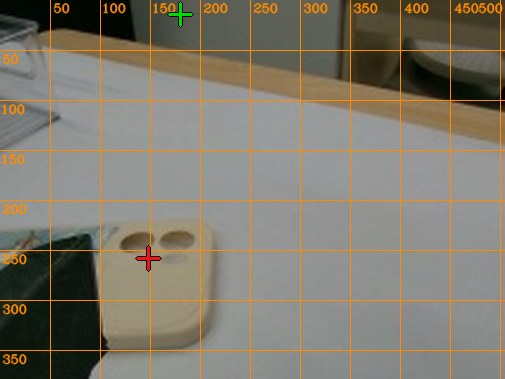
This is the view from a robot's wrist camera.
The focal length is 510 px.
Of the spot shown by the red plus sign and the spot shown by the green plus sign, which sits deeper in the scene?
the spot shown by the green plus sign
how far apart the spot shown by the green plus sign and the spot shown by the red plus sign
around 1.562 m
